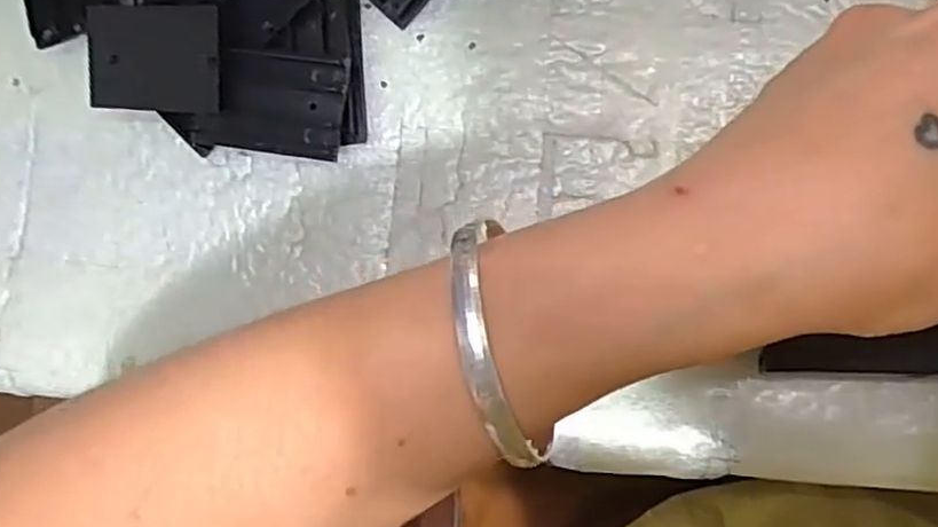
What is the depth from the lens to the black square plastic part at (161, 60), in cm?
26.9
